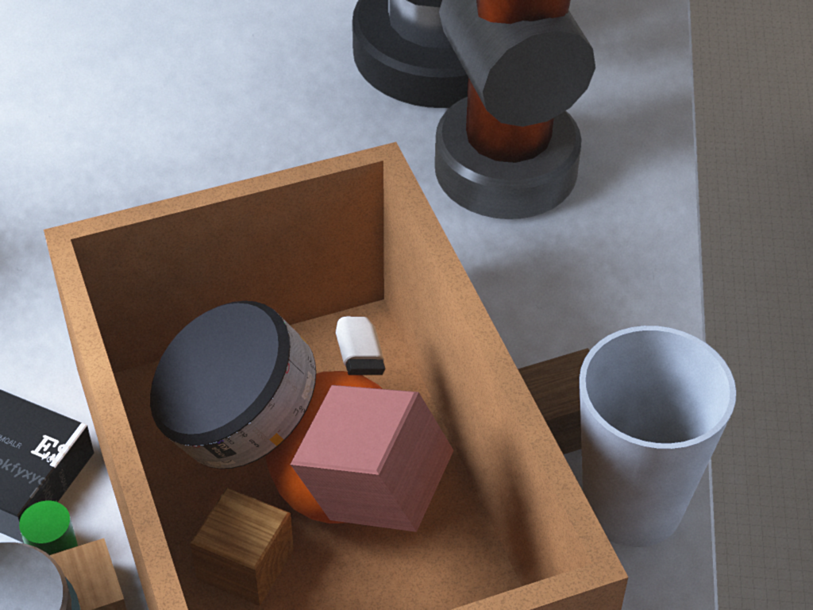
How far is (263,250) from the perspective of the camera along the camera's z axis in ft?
2.926

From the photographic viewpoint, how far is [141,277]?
2.863 ft

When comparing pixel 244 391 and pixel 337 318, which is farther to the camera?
pixel 337 318

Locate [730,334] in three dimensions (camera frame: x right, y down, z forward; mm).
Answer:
(365, 33, 1770)

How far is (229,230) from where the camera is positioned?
87.0 cm

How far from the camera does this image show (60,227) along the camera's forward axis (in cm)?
83.8

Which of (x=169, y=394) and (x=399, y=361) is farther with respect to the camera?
(x=399, y=361)

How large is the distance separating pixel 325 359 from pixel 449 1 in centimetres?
23.0

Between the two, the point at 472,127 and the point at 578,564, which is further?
the point at 472,127

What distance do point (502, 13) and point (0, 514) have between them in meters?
0.398

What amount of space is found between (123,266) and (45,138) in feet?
0.766

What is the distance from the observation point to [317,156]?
1.049 metres

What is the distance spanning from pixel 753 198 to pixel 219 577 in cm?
124.1

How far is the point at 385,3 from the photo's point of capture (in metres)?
1.100

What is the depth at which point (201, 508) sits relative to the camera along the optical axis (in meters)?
0.861

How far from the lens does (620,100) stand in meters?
1.088

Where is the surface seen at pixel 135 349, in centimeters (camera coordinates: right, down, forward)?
(-15.8, 2.6, 91.4)

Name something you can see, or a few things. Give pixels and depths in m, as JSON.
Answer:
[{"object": "block", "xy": [373, 457], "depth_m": 0.728}, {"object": "cup", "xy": [651, 407], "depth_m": 0.849}]
